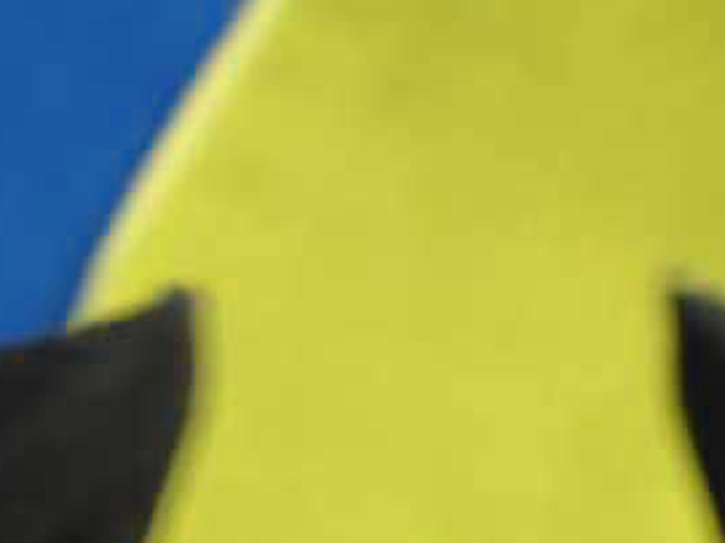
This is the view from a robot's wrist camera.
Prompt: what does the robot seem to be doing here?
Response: it looks like the gripper is reaching toward a surface up close, but the exact task isn't clear.

Prompt: Report the depth value at the spot near x=720, y=38. Tell me briefly.
Response: The camera is 0.374m from the spot near x=720, y=38.

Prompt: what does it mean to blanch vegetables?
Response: boil briefly, then chill in ice water

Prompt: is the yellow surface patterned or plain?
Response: mostly plain, with slight shading

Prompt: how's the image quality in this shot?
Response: it's quite blurry and low-res, with soft edges all over.

